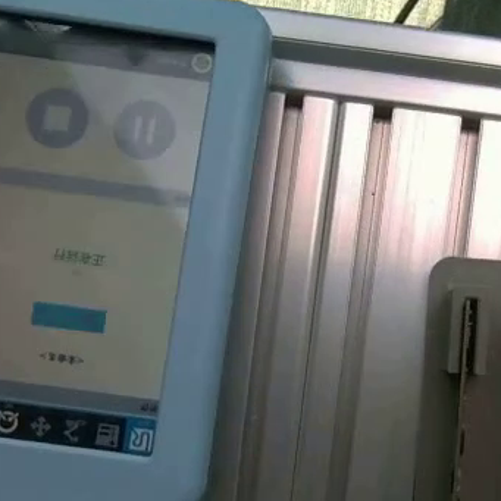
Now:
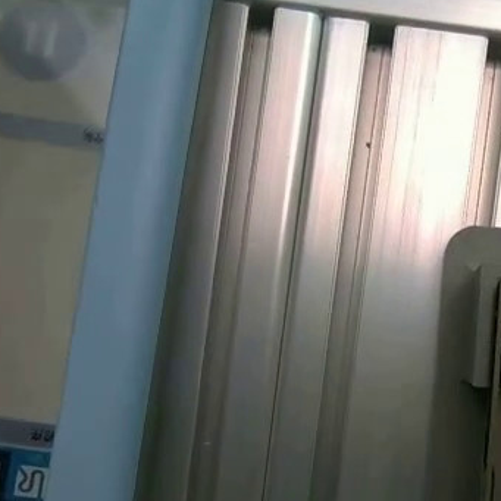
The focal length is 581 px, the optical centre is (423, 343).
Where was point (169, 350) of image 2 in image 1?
[227, 346]
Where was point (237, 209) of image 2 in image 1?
[276, 242]
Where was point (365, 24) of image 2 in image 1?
[370, 106]
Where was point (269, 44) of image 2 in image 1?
[299, 120]
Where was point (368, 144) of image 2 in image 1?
[373, 193]
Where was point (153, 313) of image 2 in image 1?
[225, 321]
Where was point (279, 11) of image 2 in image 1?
[307, 98]
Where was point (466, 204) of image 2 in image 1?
[446, 236]
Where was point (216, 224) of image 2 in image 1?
[261, 253]
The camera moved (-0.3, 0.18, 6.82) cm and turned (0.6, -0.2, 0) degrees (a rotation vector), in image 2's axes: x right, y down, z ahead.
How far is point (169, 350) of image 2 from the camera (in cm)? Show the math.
Same point in image 1: (227, 346)
Lens distortion: small
With the camera's turn undone = (227, 346) rotated by (-0.6, 0.2, 0) degrees = (229, 352)
Shift in x = 229 - 169 = 60 px
Pixels from centre = 229 - 423 = -194 px
Depth = (focal length · move right - pixels from centre · move ahead) / shift = (581 · (-0.3) - (-194) · 6.82) / 60 = (-174.3 - (-1323.08)) / 60 = 1148.78 / 60 = 19.1 cm
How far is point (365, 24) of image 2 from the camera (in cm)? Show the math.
Same point in image 1: (370, 106)
Lens distortion: small
With the camera's turn undone = (370, 106) rotated by (-0.6, 0.2, 0) degrees = (372, 113)
Shift in y = 113 - 24 = 89 px
Pixels from centre = 113 - 343 = -230 px
Depth = (focal length · move down - pixels from centre · move ahead) / shift = (581 · 0.18 - (-230) · 6.82) / 89 = (104.58 - (-1568.6)) / 89 = 1673.18 / 89 = 18.8 cm
